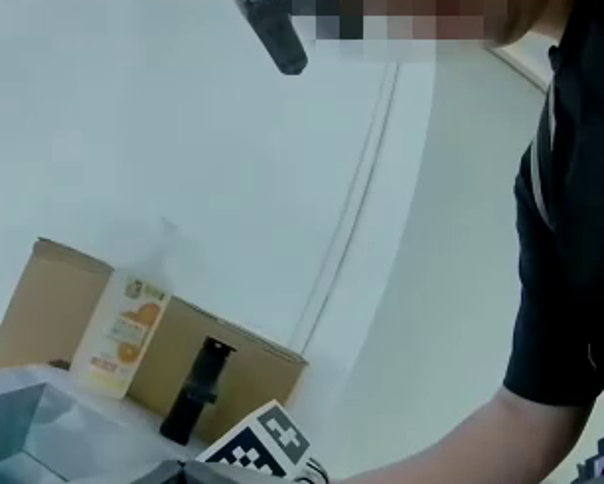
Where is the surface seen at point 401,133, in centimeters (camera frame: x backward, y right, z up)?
(-76.3, 24.4, 25.8)

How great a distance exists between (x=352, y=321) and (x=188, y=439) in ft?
1.203

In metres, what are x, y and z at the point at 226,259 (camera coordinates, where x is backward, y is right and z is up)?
(-0.575, -0.144, -0.032)

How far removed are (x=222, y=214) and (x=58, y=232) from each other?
36.6 cm

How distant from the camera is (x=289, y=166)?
675 millimetres

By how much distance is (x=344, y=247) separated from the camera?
24.97 inches

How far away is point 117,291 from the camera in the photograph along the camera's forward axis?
0.378 metres

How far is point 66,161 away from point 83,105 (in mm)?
172

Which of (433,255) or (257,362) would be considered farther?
(433,255)

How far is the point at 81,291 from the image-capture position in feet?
1.521

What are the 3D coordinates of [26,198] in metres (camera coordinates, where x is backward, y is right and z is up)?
(-0.506, -0.613, 0.145)

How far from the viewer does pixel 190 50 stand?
2.431ft

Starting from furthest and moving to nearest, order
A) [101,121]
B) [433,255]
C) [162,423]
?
[433,255] → [101,121] → [162,423]

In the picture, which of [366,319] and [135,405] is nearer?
[135,405]

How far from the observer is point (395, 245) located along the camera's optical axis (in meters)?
0.650

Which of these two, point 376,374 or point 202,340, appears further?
point 376,374

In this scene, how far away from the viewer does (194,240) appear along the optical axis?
1.876 ft

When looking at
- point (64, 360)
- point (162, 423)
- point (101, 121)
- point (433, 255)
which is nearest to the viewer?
point (162, 423)

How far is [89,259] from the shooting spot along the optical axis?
1.601 feet

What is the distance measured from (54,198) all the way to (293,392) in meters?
0.664

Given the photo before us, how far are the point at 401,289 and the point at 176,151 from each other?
2.165 feet

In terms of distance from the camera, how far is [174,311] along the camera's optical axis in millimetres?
490

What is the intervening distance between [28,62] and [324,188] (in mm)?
960
